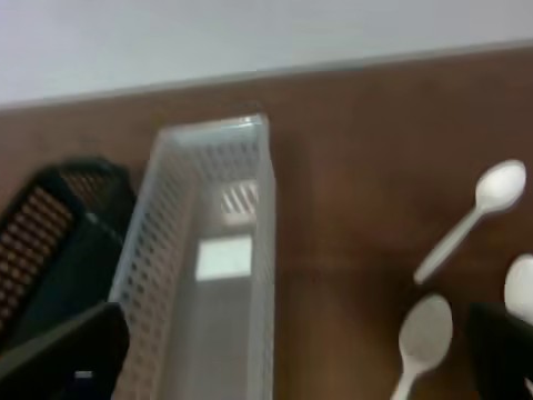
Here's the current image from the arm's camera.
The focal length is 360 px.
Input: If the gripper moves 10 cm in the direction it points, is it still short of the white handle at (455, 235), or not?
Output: yes
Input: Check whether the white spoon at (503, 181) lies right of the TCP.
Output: yes
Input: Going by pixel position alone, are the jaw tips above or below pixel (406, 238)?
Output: The jaw tips appear below pixel (406, 238) in the photo.
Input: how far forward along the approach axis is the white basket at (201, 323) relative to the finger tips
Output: 19.4 cm or so.
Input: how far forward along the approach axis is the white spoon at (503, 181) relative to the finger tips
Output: 26.9 cm.
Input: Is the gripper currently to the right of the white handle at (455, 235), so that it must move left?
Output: no
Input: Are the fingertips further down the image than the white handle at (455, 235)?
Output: Yes.
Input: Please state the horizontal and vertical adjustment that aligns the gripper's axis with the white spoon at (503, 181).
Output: The sideways and vertical offset from the gripper's axis to the white spoon at (503, 181) is 21.7 cm to the right and 6.5 cm down.
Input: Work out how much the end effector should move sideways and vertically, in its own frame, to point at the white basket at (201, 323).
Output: Move the gripper 8.6 cm to the left and 18.4 cm down.
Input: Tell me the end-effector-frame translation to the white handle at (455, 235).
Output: The hand-frame displacement from the fingertips to the white handle at (455, 235) is 16.4 cm to the right, 10.9 cm down and 23.8 cm forward.
